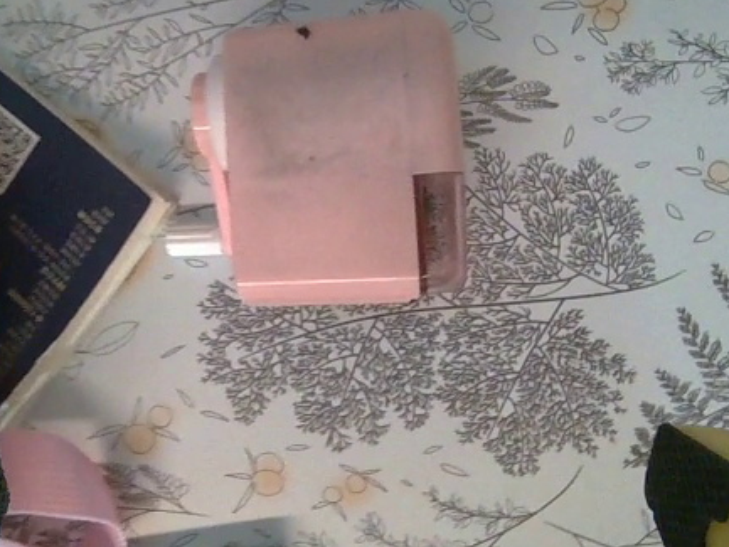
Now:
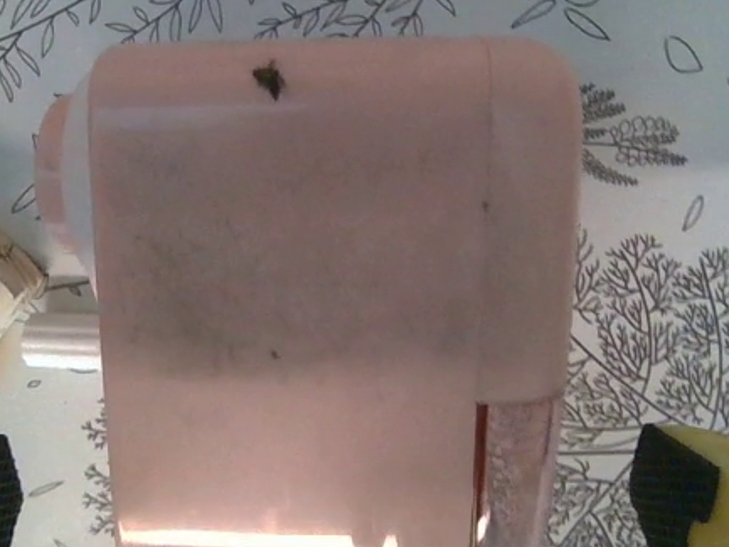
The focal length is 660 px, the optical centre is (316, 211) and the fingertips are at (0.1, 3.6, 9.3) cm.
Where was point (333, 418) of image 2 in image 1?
[342, 190]
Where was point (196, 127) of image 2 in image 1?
[272, 55]
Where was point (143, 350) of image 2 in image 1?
[249, 162]
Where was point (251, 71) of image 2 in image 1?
[296, 29]
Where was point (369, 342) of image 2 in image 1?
[356, 147]
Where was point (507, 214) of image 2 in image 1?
[416, 79]
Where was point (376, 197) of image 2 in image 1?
[354, 77]
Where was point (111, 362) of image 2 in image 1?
[234, 171]
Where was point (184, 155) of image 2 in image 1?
[266, 67]
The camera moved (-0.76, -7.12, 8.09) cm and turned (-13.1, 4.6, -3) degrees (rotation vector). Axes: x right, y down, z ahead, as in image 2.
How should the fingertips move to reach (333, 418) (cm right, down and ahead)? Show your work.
Match in image 1: (342, 190)
Lens distortion: small
Without the rotation = (342, 190) rotated by (13.1, -4.6, 3) degrees = (294, 35)
Parallax in y = 35 - 418 = -383 px
Pixels from centre = 35 - 211 = -176 px
Depth = (focal length * move down - pixels from centre * move ahead) / parallax = (660 * (-7.12) - (-176) * 8.09) / (-383) = (-4699.2 - (-1423.84)) / (-383) = -3275.36 / (-383) = 8.6 cm
Right of the camera = (x - centre x) * depth / focal length = (333 - 316) * 8.6 / 660 = 0.2 cm
Down from the camera = (y - centre y) * depth / focal length = (418 - 211) * 8.6 / 660 = 2.7 cm
From the fingertips = (right, down, depth) - fingertips = (0.2, 2.7, 8.6) - (0.1, 3.6, 9.3) = (0.1, -0.9, -0.7) cm
Between the fingers? maybe
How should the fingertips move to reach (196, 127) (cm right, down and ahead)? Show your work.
Match in image 1: (272, 55)
Lens distortion: small
Without the rotation = (272, 55) rotated by (13.1, -4.6, 3) degrees = (225, -123)
Parallax in y = -123 - 127 = -250 px
Pixels from centre = -123 - 211 = -334 px
Depth = (focal length * move down - pixels from centre * move ahead) / parallax = (660 * (-7.12) - (-334) * 8.09) / (-250) = (-4699.2 - (-2702.06)) / (-250) = -1997.14 / (-250) = 8.0 cm
Right of the camera = (x - centre x) * depth / focal length = (196 - 316) * 8.0 / 660 = -1.5 cm
Down from the camera = (y - centre y) * depth / focal length = (127 - 211) * 8.0 / 660 = -1.0 cm
From the fingertips = (right, down, depth) - fingertips = (-1.5, -1.0, 8.0) - (0.1, 3.6, 9.3) = (-1.6, -4.6, -1.3) cm
Between the fingers? no
